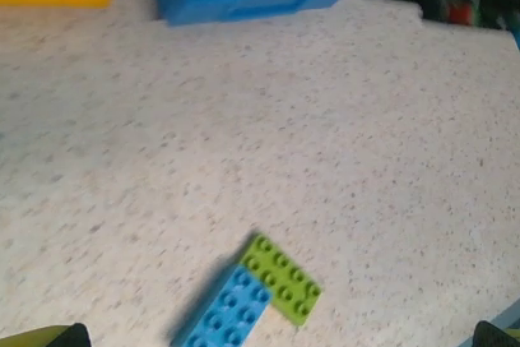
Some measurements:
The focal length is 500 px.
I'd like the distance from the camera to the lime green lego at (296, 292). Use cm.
Maybe 34.1 centimetres.
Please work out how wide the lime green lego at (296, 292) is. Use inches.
1.0 inches, roughly.
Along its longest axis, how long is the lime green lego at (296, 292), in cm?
Approximately 6.3 centimetres.
